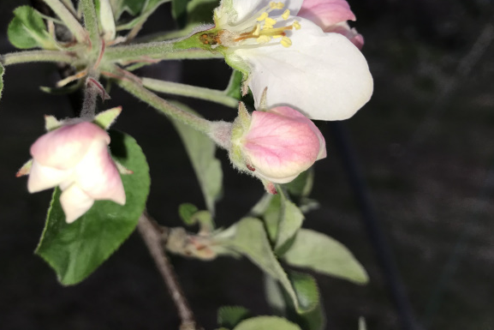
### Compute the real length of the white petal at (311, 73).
2.6 cm

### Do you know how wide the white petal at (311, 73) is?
1.6 cm

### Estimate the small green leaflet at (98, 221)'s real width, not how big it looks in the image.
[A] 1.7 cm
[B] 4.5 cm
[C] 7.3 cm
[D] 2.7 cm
[A] 1.7 cm

